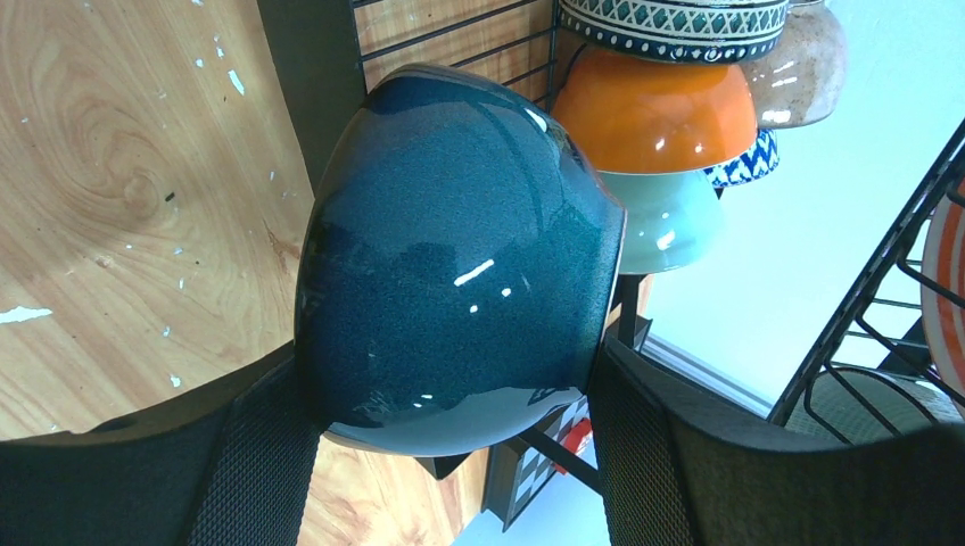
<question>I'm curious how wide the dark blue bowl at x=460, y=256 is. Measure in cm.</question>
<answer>7.3 cm</answer>
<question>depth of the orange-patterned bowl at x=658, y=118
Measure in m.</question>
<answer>0.242 m</answer>
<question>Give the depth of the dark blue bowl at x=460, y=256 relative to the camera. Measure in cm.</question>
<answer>10.3 cm</answer>
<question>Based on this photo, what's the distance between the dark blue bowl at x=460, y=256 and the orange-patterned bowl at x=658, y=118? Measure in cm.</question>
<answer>18.2 cm</answer>
